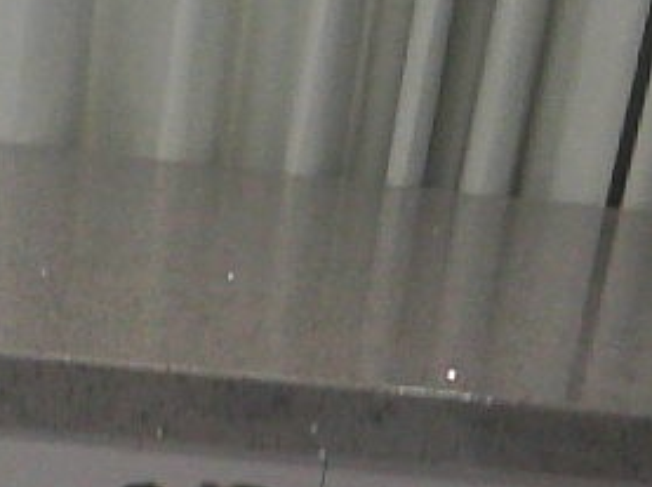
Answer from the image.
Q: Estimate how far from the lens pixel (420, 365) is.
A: 63.8cm
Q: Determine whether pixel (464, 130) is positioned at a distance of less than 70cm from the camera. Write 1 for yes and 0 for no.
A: 0
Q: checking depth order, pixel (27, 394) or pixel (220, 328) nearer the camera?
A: pixel (27, 394)
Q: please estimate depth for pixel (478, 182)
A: 124.2cm
